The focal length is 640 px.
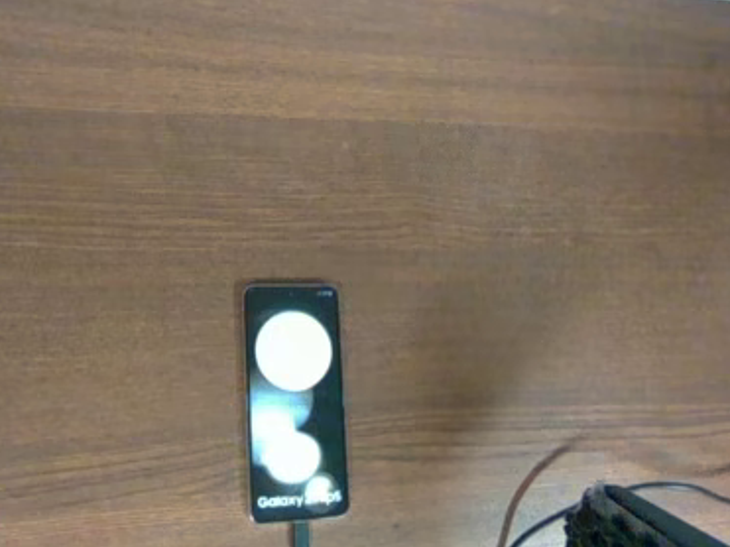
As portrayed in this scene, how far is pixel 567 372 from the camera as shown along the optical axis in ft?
1.777

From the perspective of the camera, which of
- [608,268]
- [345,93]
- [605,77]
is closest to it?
[345,93]

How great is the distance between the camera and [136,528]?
1.319 ft

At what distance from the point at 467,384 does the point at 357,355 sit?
0.093 m

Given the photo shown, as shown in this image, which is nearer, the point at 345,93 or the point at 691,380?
the point at 345,93

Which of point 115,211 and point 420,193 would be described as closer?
point 115,211

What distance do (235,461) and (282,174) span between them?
216mm

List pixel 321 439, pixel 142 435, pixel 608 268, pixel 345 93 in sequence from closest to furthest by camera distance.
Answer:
pixel 142 435 < pixel 321 439 < pixel 345 93 < pixel 608 268

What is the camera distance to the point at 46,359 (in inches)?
15.87

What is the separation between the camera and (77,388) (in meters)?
0.407

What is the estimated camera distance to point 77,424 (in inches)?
15.83

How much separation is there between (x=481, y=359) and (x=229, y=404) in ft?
0.663

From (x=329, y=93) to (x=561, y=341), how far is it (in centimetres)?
27.8

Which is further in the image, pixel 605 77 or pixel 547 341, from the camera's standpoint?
pixel 605 77

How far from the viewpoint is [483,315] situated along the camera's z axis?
0.525 metres

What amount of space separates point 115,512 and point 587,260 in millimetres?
426

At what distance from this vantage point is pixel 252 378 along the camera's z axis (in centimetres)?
44.4

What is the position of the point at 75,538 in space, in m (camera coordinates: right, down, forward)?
(-0.186, 0.171, 0.388)

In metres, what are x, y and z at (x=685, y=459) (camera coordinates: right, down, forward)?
(0.267, 0.157, 0.565)

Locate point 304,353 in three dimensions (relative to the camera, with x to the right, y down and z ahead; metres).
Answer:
(-0.045, 0.058, 0.460)

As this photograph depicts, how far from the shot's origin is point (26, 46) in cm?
44.1

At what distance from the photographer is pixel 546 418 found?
1.725 feet

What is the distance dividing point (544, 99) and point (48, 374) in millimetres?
469
